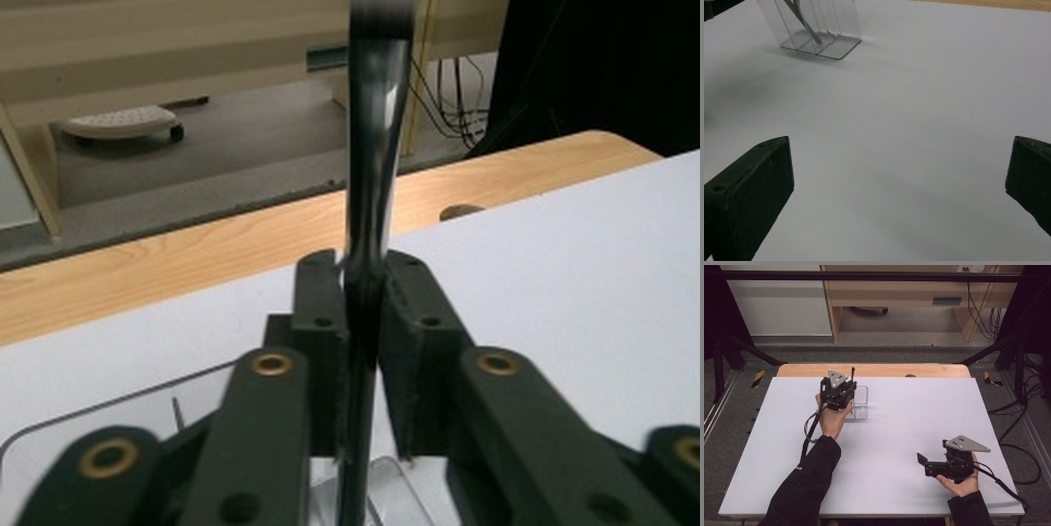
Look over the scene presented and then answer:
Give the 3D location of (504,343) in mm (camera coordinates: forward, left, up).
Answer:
(278, -87, -45)

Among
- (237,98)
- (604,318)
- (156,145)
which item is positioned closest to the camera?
(604,318)

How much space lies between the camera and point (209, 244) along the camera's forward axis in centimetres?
36.3

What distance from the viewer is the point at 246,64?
4.151 ft

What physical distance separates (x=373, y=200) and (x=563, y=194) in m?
0.36

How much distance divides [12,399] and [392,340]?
236 mm

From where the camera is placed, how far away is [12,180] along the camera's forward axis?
44.39 inches

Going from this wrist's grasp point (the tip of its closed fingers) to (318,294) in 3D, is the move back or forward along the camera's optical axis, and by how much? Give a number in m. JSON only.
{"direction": "back", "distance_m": 0.024}

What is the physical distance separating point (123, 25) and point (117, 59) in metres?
0.08

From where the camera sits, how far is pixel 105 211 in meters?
1.39

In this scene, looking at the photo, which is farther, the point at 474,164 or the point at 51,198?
the point at 51,198

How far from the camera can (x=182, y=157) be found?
1.65m

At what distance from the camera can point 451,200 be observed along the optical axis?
425 mm

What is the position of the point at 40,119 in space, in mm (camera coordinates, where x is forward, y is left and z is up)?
(1104, 765, 355)

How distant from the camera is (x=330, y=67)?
4.595 feet

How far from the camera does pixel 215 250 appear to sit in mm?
357

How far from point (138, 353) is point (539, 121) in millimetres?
1403

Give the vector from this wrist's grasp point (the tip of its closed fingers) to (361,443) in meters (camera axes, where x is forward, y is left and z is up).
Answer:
(-0.011, -0.003, -0.032)

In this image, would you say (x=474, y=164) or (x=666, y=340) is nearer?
(x=666, y=340)

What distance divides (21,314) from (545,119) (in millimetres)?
1428

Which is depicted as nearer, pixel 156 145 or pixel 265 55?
pixel 265 55

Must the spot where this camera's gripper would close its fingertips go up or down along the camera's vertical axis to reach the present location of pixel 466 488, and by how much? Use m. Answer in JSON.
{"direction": "down", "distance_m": 0.026}

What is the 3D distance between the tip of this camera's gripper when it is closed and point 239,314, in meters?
0.18

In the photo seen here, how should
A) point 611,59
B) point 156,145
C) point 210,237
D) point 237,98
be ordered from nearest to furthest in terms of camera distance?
point 210,237 < point 611,59 < point 156,145 < point 237,98

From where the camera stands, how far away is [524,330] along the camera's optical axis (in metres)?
0.29

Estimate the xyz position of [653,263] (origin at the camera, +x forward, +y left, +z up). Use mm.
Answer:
(341, -205, -1)

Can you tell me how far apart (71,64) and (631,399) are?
1.26 meters
